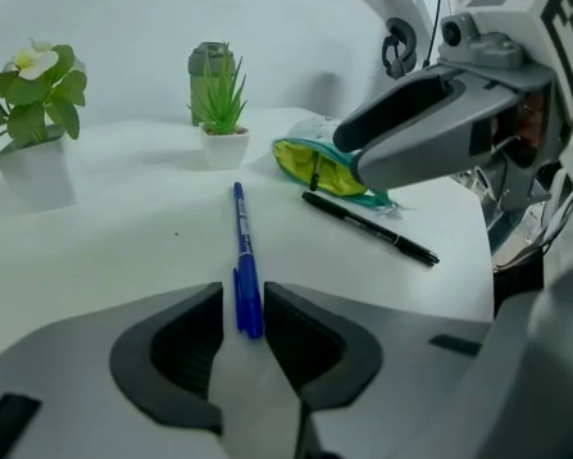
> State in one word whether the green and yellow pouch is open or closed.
Open
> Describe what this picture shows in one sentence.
A blue pen lies between the dark fingertips of a gripper on a white table, with potted plants, a black pen, a green and yellow pouch and another robotic gripper nearby.
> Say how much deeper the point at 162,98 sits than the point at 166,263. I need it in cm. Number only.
22.9
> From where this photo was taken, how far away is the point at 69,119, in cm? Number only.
6.7
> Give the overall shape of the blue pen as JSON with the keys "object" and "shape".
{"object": "blue pen", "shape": "long thin cylinder"}
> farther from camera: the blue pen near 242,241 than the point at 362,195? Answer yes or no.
No.
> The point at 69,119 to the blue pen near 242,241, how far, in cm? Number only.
15.9
